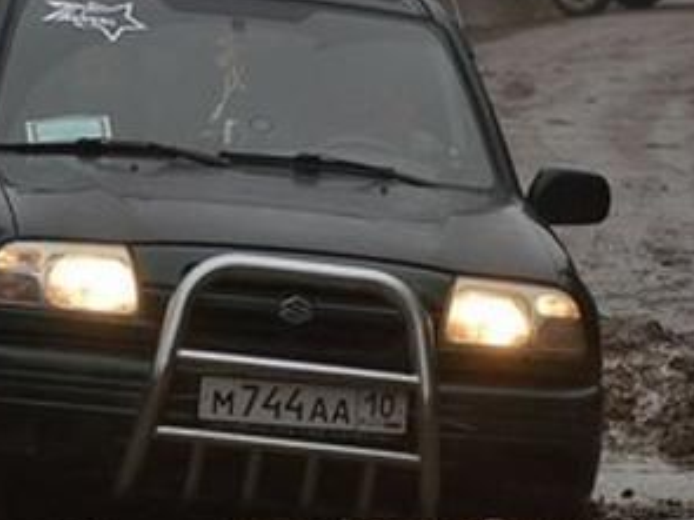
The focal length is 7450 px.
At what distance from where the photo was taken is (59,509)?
17600 mm

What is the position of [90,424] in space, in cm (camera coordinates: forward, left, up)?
(1705, 59, -38)

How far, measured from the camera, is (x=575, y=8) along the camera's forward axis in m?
74.1

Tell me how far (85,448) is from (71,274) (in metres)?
0.48

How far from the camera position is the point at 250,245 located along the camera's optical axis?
17.4 meters

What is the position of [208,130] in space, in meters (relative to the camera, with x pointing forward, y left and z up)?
(19.25, 0.36, 0.33)

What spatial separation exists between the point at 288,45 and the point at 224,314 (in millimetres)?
2802

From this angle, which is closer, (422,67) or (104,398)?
(104,398)

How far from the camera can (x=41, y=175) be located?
1846cm

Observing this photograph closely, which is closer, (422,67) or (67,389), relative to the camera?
(67,389)

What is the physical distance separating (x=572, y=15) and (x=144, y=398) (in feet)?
188

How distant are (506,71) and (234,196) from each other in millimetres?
39092

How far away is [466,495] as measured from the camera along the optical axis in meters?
17.6

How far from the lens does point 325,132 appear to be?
1942cm

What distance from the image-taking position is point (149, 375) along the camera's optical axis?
1705 centimetres

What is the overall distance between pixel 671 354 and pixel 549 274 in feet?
29.8

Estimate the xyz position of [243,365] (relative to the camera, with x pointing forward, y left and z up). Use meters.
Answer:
(17.13, 0.24, -0.24)

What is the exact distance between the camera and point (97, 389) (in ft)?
56.0

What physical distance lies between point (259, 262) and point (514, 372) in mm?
818

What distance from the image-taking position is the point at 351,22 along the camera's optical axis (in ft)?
66.7

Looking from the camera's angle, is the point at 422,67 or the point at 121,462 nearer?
the point at 121,462
